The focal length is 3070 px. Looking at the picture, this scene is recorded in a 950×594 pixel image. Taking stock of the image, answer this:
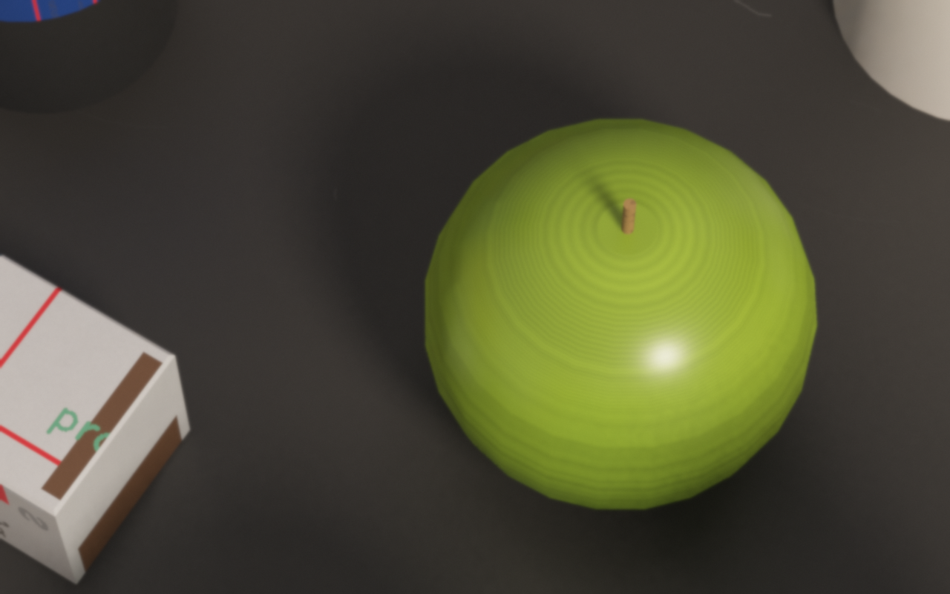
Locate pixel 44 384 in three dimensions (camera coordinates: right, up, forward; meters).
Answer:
(-0.088, -0.018, 0.629)

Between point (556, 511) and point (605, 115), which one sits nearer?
point (556, 511)

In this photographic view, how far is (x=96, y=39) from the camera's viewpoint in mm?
682

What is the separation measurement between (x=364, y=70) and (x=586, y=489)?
0.444 feet

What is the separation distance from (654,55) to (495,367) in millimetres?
128

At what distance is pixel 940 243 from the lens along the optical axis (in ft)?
2.257

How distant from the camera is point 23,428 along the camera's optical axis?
2.049ft

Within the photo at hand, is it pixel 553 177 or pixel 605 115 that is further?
pixel 605 115

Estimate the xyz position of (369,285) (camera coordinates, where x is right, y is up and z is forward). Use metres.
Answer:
(-0.023, 0.003, 0.683)

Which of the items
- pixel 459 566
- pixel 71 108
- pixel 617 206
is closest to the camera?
pixel 617 206

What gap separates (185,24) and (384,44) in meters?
0.047

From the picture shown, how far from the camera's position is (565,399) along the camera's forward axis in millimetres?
603

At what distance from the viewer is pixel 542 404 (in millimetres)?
606

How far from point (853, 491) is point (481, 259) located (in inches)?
4.16

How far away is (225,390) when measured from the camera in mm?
671

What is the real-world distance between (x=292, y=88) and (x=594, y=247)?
0.128m

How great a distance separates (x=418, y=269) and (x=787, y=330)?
10.4cm

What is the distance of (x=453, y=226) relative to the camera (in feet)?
2.056

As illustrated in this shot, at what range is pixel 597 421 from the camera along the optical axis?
0.604 metres

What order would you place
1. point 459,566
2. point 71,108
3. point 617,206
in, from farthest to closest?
point 71,108 > point 459,566 > point 617,206

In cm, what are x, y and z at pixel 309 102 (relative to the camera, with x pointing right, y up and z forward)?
(-3.8, 4.5, 70.4)

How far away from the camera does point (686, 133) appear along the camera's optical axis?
2.064 ft
